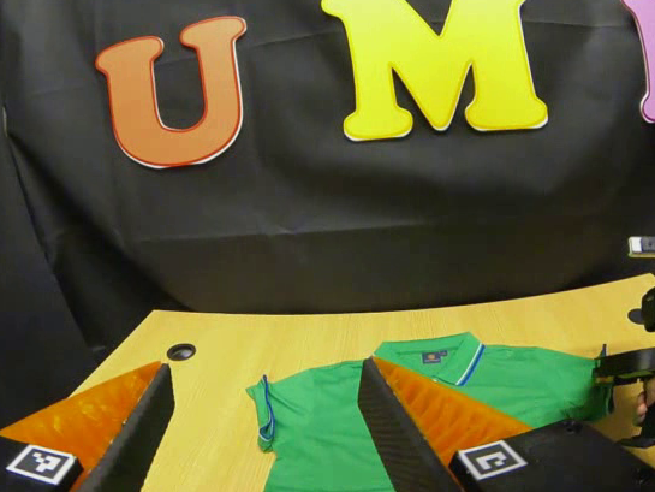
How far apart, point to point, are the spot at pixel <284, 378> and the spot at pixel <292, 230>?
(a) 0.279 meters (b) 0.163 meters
a
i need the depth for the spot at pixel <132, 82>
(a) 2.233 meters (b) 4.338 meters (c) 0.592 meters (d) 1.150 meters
c
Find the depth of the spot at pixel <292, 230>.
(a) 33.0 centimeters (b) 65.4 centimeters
b
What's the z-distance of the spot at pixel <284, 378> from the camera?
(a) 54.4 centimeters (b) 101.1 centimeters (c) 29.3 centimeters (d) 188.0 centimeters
a
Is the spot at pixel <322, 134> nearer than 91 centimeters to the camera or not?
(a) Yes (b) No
a
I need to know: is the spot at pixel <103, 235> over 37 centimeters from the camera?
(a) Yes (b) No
a
